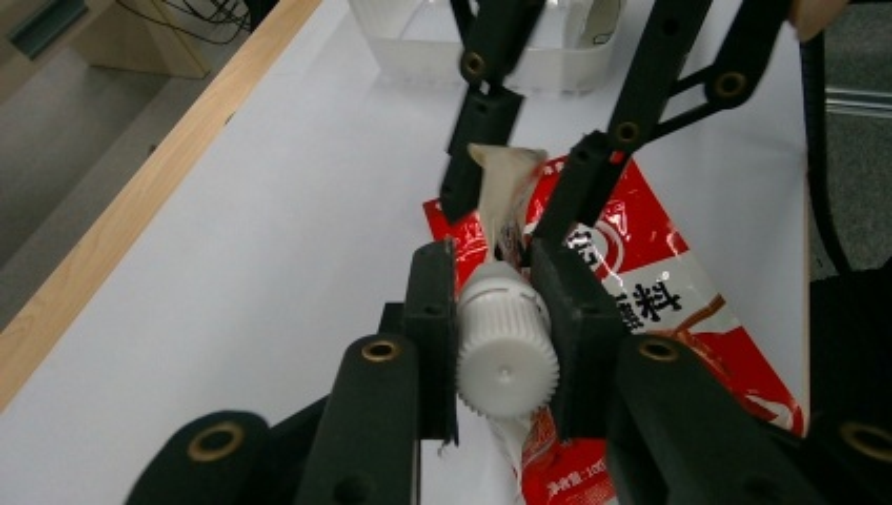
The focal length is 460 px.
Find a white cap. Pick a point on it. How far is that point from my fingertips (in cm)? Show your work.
Where the fingertips would meet: at (485, 282), depth ≈ 11.4 cm
White cap: at (505, 352), depth ≈ 8.0 cm
Ahead = object depth - fingertip depth = 8.0 - 11.4 = -3.4 cm
Right of the fingertips ≈ 0.1 cm
Down from the fingertips ≈ 1.0 cm
Total distance = √(ahead² + right² + down²) = √((-3.4)² + 0.1² + 1.0²) = 3.5 cm
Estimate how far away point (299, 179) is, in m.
0.39
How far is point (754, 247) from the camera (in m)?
0.29
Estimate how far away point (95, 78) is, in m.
1.65
